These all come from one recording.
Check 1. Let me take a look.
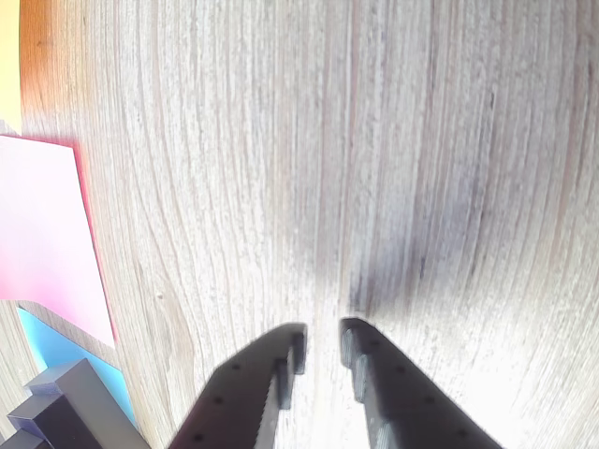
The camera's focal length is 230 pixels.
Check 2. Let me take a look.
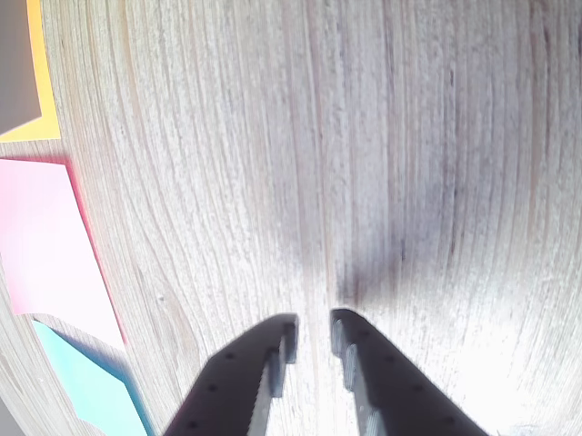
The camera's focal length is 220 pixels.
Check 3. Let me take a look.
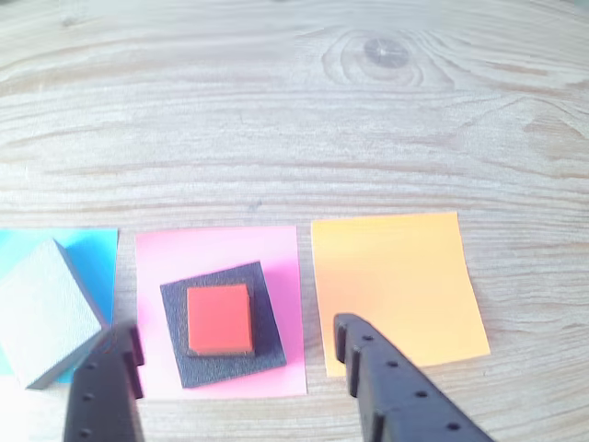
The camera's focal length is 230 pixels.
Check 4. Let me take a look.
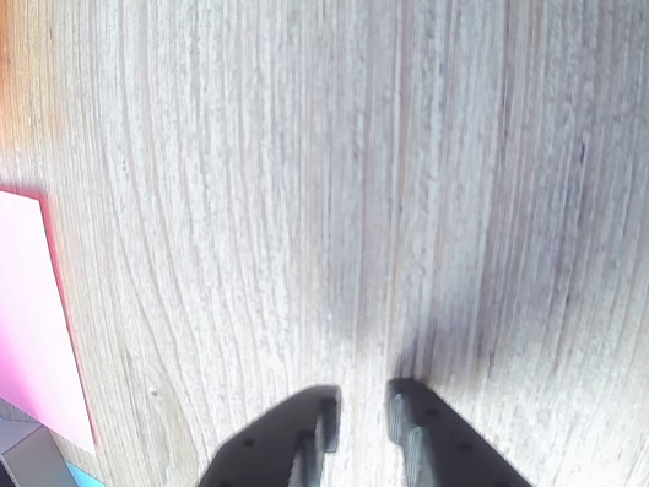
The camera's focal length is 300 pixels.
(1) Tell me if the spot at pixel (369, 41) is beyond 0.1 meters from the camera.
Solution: No
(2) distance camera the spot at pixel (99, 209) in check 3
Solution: Approximately 0.244 meters
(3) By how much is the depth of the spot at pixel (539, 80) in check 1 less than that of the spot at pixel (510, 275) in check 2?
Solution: 0.030 meters
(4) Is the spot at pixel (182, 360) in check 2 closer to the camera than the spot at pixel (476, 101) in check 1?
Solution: No
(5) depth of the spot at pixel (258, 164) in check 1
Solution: Approximately 0.108 meters
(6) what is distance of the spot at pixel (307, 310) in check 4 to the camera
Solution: Approximately 0.106 meters
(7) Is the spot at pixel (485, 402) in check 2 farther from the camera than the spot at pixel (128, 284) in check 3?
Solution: No
